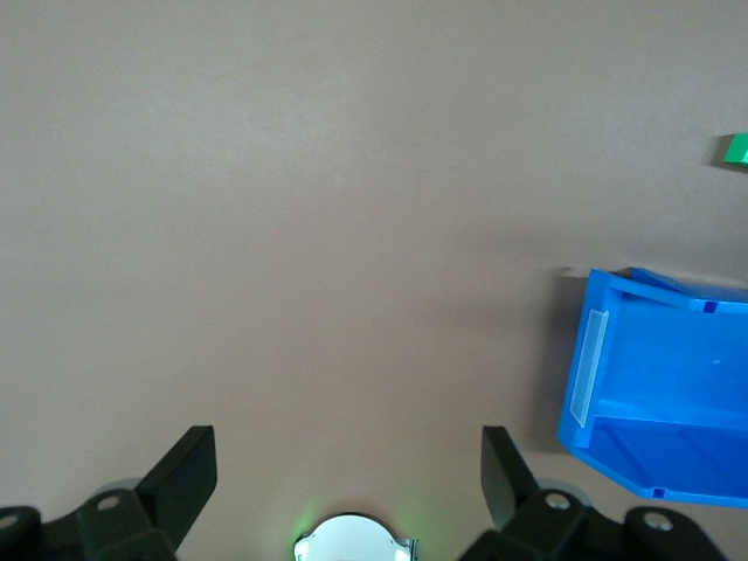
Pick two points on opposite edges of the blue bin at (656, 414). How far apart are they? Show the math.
Real span ≈ 25.5 cm
Edges: (650, 497), (672, 280)
Apparent span = √((672 − 650)² + (497 − 280)²) = 218 px
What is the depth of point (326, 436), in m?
0.689
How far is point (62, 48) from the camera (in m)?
0.576
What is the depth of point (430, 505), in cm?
70.8
